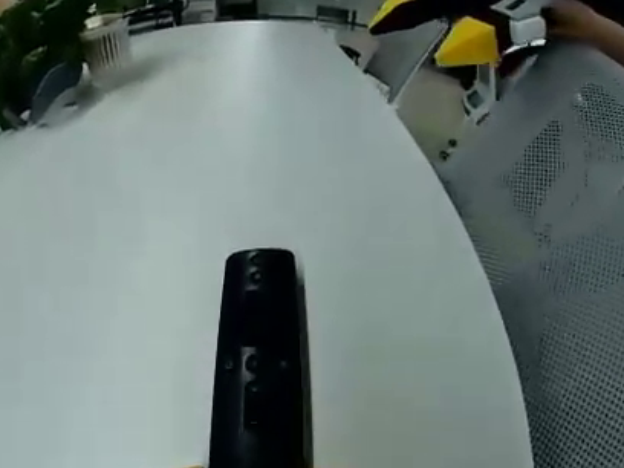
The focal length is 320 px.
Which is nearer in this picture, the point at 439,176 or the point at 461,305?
the point at 461,305

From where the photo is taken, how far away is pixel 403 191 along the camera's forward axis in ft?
0.845

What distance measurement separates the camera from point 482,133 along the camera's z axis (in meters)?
0.250

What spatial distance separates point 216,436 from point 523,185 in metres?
0.247

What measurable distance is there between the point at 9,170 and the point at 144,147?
7.89 inches

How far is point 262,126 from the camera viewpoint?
0.317 metres

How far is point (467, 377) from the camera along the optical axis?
0.147 m

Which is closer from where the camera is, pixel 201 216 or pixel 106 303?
pixel 106 303

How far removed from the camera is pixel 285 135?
30.5 centimetres

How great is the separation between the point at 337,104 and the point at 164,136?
0.210 metres

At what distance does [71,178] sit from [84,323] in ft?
0.583

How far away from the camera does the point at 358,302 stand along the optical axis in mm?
173

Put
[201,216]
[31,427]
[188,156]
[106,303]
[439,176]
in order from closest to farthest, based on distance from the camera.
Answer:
[31,427]
[106,303]
[201,216]
[188,156]
[439,176]

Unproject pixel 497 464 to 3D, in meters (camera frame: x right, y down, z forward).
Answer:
(0.101, 0.105, 0.112)

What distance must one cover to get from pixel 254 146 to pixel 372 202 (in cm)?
11.9

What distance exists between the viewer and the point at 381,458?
0.371 feet

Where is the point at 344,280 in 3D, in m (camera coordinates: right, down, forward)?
(0.019, 0.026, 0.182)

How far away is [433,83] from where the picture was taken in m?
3.540

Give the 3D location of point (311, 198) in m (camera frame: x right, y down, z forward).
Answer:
(0.000, -0.026, 0.234)

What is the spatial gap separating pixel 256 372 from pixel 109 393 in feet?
0.248

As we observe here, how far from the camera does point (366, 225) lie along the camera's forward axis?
21.9cm

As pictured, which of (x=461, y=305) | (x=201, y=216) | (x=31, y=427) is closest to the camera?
(x=31, y=427)

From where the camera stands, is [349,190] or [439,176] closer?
[349,190]
